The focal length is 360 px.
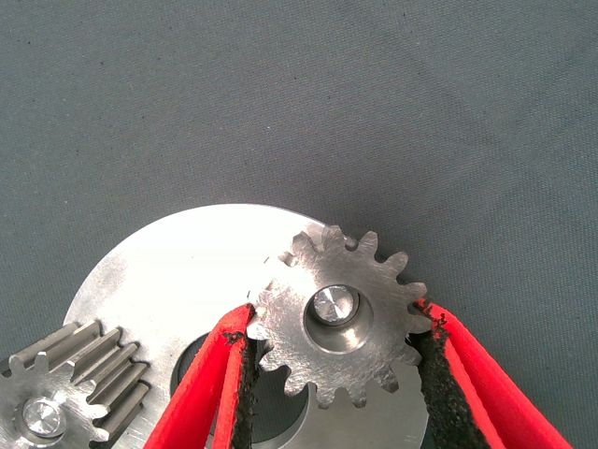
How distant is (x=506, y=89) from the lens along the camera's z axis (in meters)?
0.12

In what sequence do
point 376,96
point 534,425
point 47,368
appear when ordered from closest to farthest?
point 534,425, point 47,368, point 376,96

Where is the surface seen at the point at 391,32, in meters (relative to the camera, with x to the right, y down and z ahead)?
(0.030, -0.065, 0.123)

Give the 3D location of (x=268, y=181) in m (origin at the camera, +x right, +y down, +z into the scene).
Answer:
(-0.013, -0.014, 0.129)

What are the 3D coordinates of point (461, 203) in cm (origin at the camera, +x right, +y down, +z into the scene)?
(5.5, -0.6, 12.7)

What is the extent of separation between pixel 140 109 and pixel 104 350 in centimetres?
8.4

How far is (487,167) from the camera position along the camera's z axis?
0.411ft

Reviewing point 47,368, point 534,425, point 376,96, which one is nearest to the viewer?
point 534,425

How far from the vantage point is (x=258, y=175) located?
12.9 cm

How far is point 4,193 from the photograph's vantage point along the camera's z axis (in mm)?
133

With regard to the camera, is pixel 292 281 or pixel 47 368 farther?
pixel 47 368

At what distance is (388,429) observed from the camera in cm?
13.0

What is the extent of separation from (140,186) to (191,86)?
0.133 ft

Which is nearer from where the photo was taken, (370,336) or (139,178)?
(370,336)

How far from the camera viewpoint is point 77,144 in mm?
130

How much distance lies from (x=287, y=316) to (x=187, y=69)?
0.316ft

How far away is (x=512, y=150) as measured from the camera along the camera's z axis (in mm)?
124

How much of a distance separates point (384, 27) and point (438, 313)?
98 mm

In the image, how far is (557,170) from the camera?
0.408 feet

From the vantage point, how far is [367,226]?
0.424 feet

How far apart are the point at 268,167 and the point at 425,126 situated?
0.187 ft

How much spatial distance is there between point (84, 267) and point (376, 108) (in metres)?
0.12

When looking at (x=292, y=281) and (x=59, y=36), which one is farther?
(x=59, y=36)
